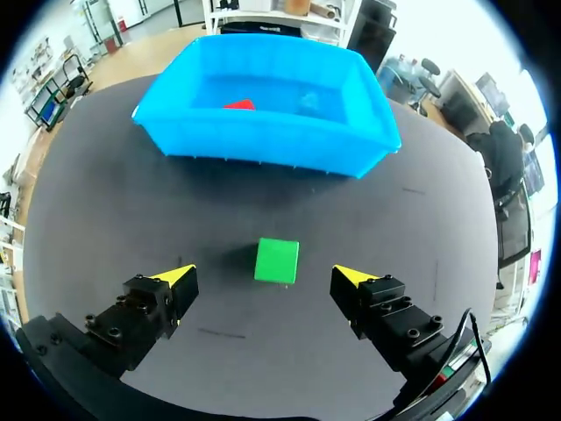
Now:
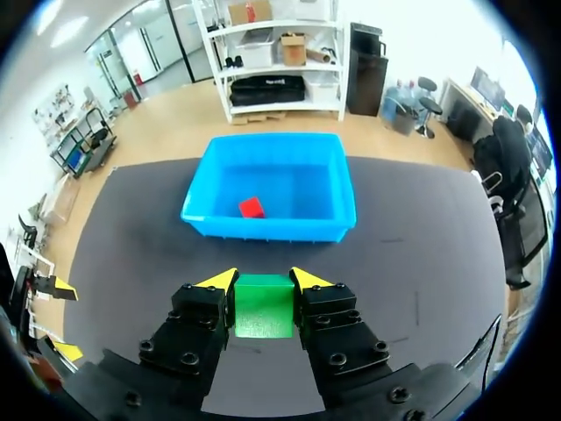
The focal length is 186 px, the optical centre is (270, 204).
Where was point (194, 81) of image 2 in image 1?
[181, 25]
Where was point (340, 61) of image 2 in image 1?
[345, 20]
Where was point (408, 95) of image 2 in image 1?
[408, 70]
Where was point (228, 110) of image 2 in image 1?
hidden
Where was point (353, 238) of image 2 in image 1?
[373, 179]
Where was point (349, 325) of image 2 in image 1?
on the gripper
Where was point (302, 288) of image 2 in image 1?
on the gripper
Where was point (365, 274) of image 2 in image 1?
[388, 225]
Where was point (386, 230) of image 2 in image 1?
[407, 176]
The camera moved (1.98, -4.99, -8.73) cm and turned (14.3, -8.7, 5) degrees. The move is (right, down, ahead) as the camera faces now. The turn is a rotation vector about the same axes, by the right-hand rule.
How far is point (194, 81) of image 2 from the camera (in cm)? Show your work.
In image 1: (181, 25)
Lens distortion: too large to triangulate
Depth by eye ~ 267.2 cm
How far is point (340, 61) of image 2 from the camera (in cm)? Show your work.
In image 1: (345, 20)
Lens distortion: too large to triangulate
Depth by eye ~ 117.2 cm
